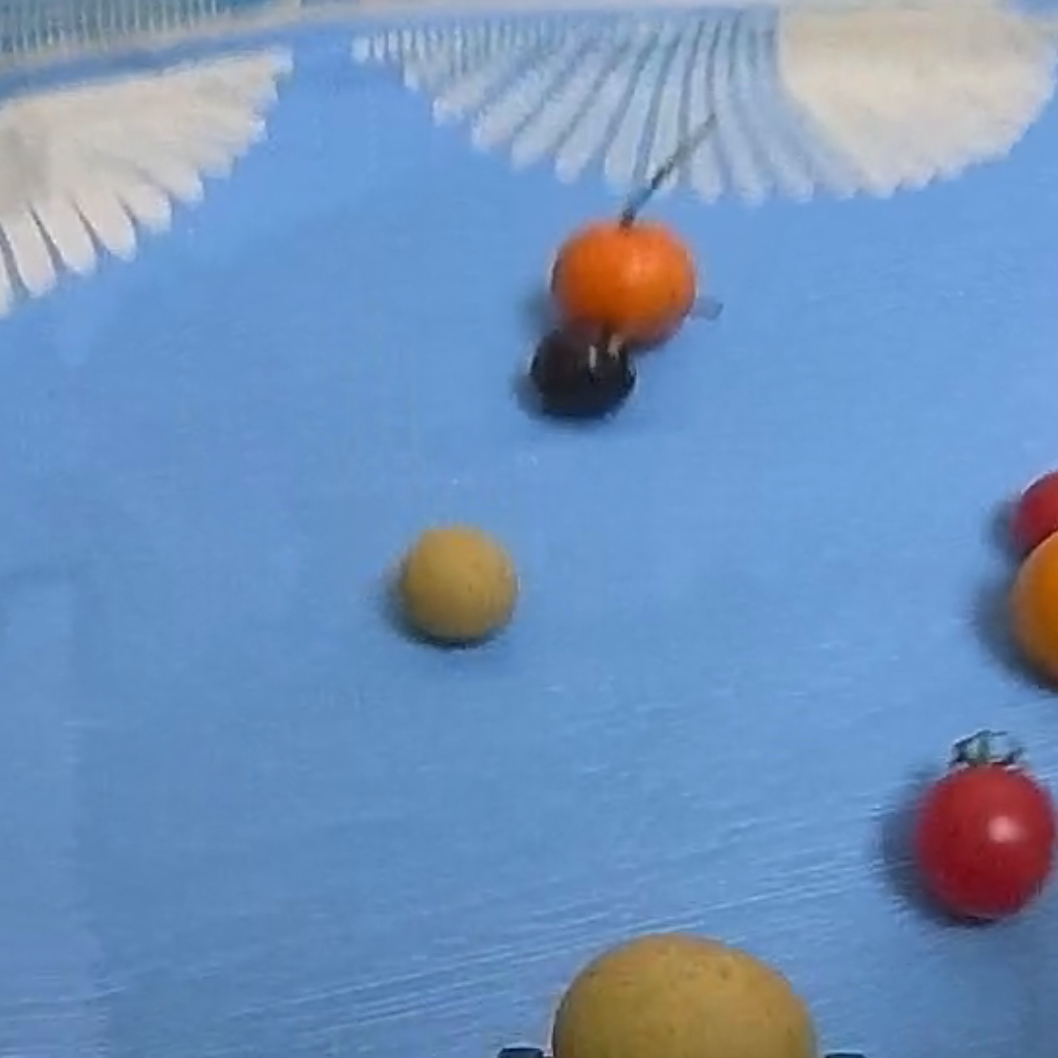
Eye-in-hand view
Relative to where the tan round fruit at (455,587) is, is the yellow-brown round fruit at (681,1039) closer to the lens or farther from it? Closer
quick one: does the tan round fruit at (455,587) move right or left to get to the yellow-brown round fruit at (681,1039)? Right
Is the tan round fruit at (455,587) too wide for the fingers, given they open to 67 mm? Nope
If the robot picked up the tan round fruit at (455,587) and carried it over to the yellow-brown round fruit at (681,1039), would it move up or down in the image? Down
